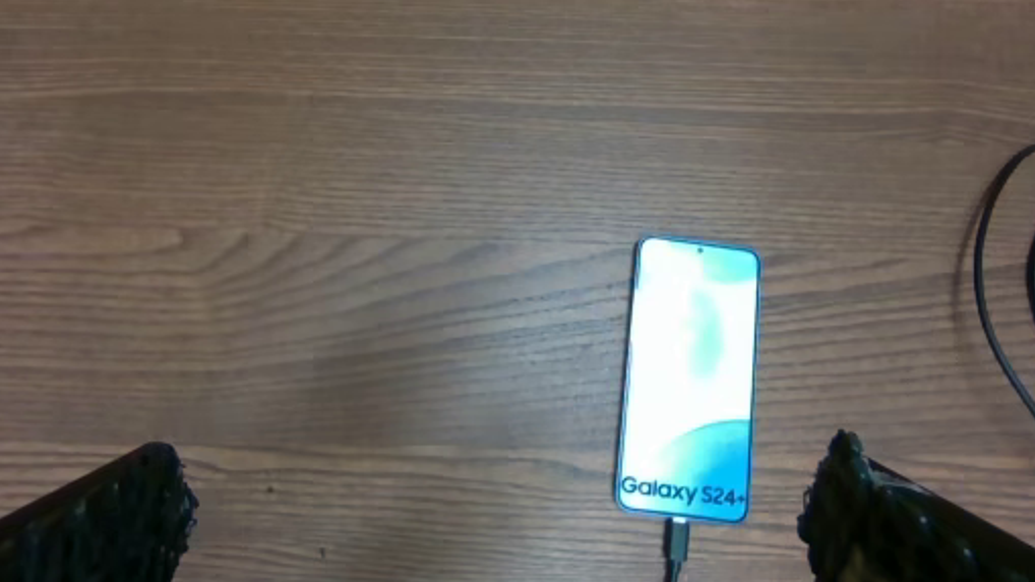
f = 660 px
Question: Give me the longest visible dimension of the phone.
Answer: Around 158mm.

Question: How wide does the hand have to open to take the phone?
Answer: Around 74mm.

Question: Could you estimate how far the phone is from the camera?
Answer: Around 393mm.

